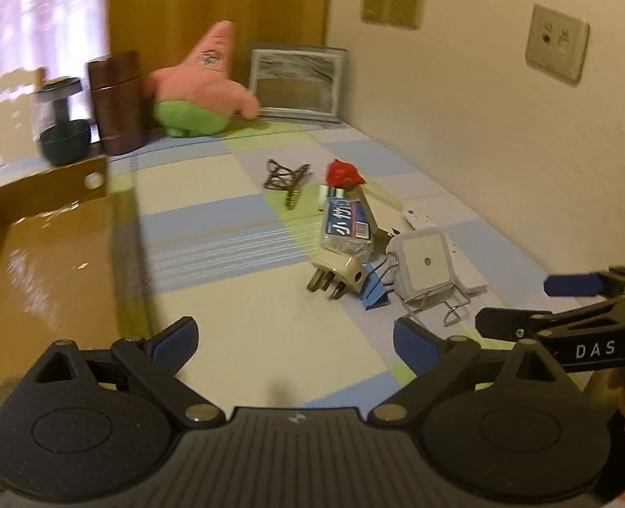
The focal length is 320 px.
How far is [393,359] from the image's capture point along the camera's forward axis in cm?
25.9

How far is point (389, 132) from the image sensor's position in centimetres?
59.3

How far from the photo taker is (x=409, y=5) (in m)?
0.424

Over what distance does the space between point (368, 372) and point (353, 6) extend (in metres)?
0.699

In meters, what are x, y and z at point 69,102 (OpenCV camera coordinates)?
(-0.452, -0.280, 0.424)

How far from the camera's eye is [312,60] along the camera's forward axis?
23.88 inches

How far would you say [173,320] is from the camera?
266 mm

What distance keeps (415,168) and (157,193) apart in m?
0.438

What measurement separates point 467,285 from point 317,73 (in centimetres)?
54.4

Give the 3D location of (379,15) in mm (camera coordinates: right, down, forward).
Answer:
(138, -464, 494)

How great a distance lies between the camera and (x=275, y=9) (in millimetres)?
566

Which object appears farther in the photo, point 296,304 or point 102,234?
point 102,234

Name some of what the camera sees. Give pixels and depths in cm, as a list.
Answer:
- night light [424,263]: 29.9 cm
- open cardboard box [38,269]: 27.5 cm

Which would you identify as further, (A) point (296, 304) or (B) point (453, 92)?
(B) point (453, 92)

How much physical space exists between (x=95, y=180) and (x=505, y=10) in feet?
2.083

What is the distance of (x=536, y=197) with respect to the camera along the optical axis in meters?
0.361

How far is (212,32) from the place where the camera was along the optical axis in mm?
508

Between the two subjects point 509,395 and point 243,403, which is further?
point 243,403
